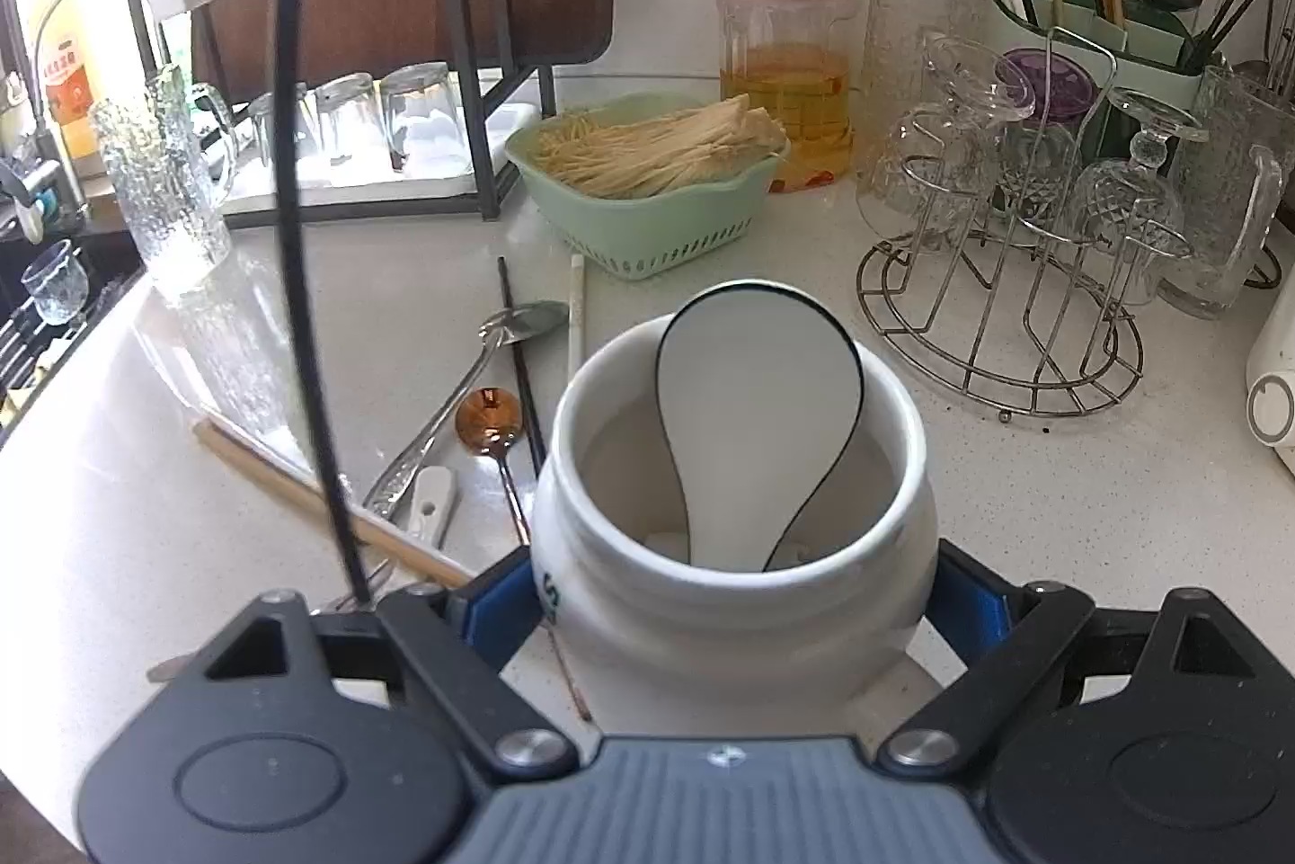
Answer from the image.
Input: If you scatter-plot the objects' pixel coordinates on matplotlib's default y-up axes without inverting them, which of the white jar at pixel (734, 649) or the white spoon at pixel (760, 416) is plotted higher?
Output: the white jar
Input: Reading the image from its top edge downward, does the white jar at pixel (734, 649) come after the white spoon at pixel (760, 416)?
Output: yes
